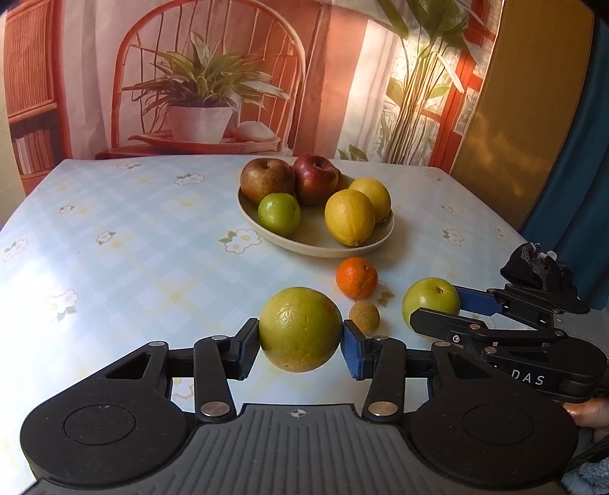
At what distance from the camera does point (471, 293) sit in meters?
0.201

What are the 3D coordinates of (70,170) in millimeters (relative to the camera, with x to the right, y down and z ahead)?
(-419, -159, 381)

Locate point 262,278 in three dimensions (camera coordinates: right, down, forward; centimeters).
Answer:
(-3.4, 2.0, 26.9)

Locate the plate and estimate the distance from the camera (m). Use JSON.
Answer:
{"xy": [266, 232], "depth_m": 0.279}

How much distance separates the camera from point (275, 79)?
50.2 cm

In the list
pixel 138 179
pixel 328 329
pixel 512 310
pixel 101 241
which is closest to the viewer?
pixel 328 329

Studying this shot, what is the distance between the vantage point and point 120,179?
0.370 metres

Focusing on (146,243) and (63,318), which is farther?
(146,243)

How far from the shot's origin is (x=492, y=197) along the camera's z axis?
72.6 cm

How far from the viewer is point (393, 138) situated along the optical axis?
66.1 centimetres

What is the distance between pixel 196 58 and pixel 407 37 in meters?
0.465

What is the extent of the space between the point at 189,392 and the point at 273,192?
8.78 inches

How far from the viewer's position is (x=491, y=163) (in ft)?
2.217

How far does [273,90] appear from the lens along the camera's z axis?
0.517 metres

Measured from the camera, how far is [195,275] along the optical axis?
25.7cm

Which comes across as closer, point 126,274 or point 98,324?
point 98,324

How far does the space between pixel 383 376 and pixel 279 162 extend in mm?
294

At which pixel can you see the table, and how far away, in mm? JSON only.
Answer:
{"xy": [133, 248], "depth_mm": 268}

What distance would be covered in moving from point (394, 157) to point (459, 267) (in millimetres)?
466
